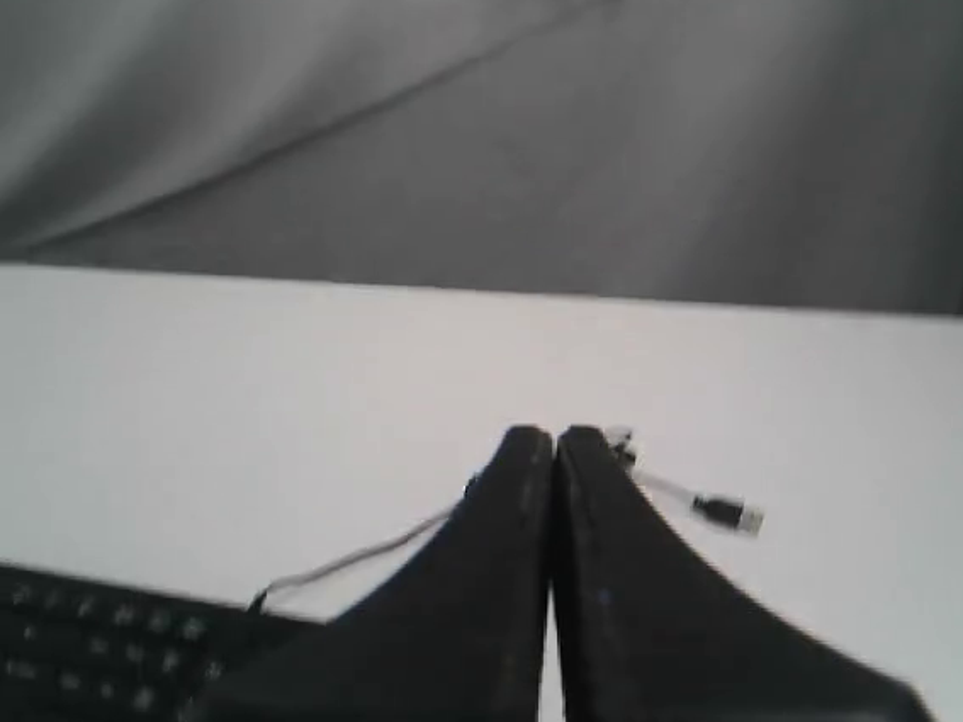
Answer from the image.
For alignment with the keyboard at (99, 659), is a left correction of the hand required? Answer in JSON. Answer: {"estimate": true}
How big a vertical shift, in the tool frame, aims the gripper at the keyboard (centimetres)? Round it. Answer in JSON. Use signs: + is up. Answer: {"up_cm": -23}
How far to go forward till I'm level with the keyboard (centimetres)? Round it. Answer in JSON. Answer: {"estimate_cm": 22}
